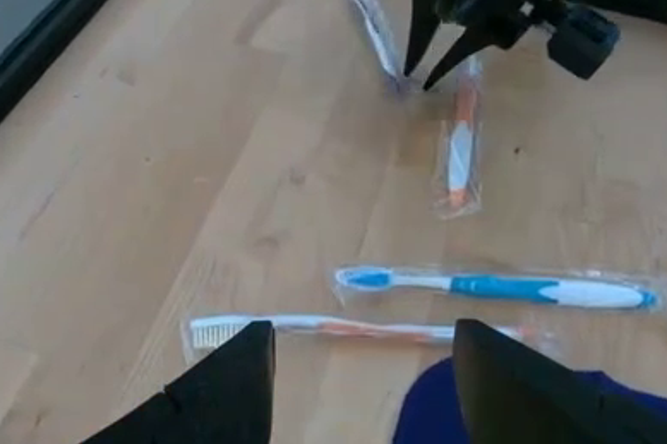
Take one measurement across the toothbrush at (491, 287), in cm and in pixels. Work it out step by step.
True size ≈ 18.5 cm
Opposite edges: (334, 277), (658, 298)
Apparent size = √((658 − 334)² + (298 − 277)²) = 325 px
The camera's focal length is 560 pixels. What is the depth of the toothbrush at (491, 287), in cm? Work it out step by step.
Depth = focal length × true size / apparent size = 560 × 18.5 / 325 = 31.9 cm
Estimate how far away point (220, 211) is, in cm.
33.5
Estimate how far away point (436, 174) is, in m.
0.359
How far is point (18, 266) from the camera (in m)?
0.308
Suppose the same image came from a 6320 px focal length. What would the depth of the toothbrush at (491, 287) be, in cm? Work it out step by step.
Depth = focal length × true size / apparent size = 6320 × 18.5 / 325 = 359.8 cm
